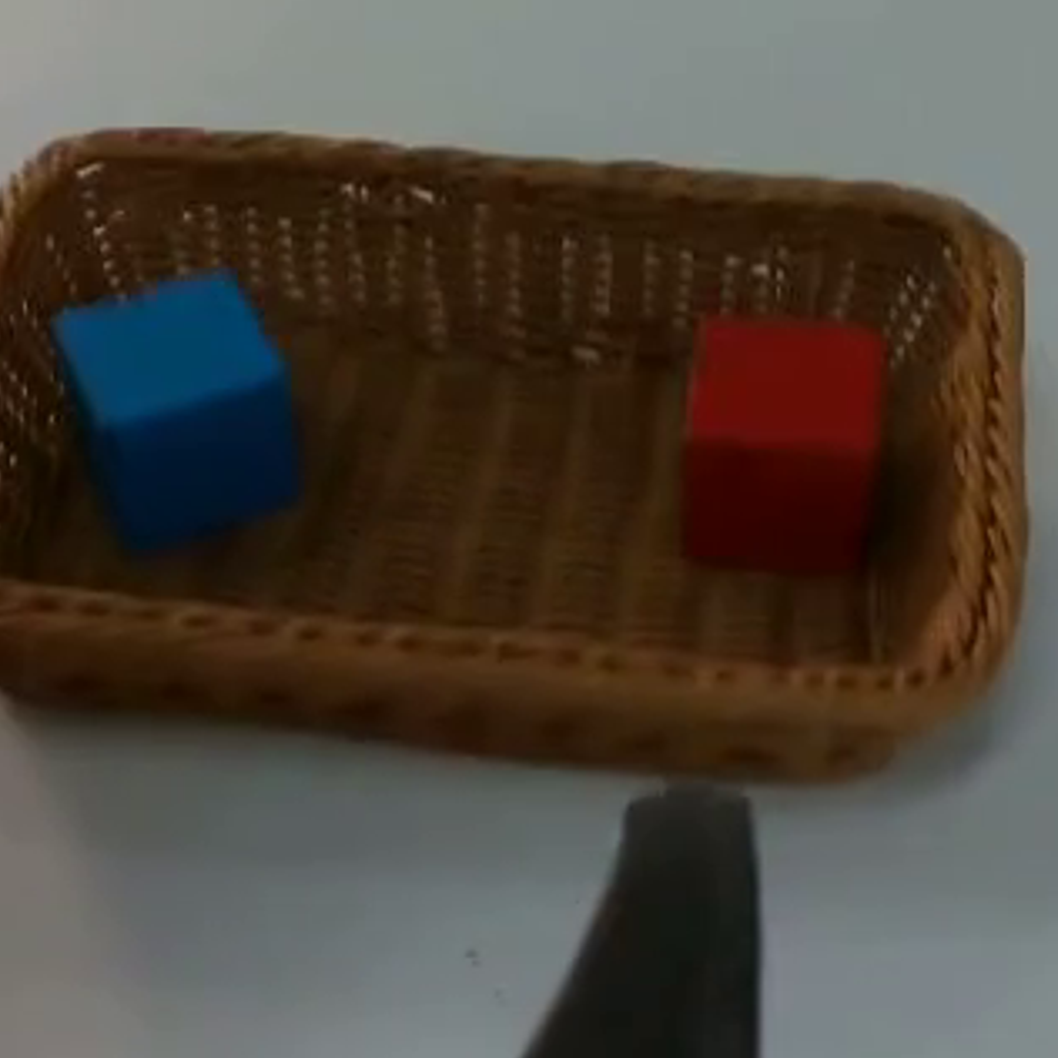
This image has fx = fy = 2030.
If a label said the blue cube at column 175, row 373 is shorter than the basket at column 473, row 584, would the label be inaccurate?
no
After swapping the positions of the blue cube at column 175, row 373 and the red cube at column 785, row 396 in an editor, which side of the blue cube at column 175, row 373 is the red cube at column 785, row 396 on, right or left?
left
If you nudge a selection box from the red cube at column 785, row 396 to the blue cube at column 175, row 373 on this image using arrow keys, do you press left or right?
left
